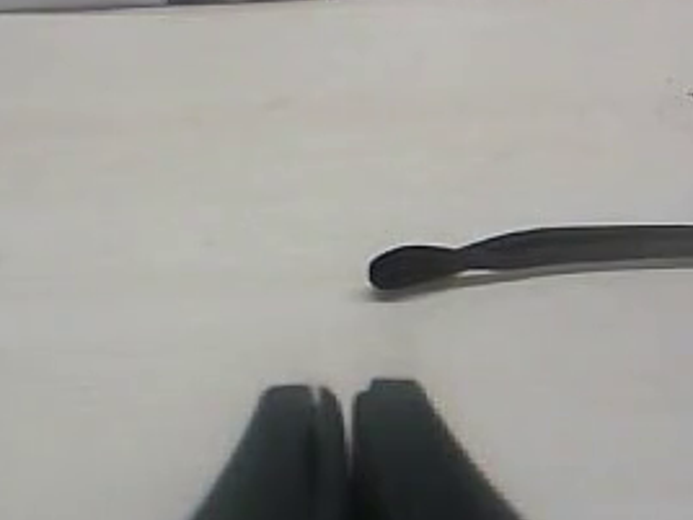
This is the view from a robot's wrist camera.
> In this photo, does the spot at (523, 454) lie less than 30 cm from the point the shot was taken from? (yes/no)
no
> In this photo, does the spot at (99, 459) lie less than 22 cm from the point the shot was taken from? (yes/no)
no
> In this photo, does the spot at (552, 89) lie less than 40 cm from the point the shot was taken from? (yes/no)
no
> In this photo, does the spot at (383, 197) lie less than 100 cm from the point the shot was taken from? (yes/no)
yes
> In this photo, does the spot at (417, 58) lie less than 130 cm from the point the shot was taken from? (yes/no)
yes
